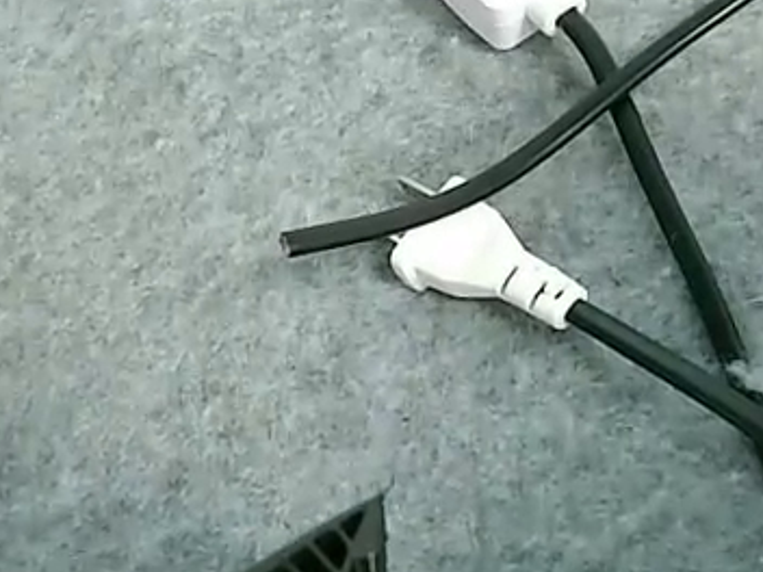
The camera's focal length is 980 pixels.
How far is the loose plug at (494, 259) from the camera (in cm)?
20.1
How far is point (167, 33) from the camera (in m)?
0.25
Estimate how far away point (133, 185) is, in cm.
23.7
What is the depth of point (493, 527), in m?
0.18
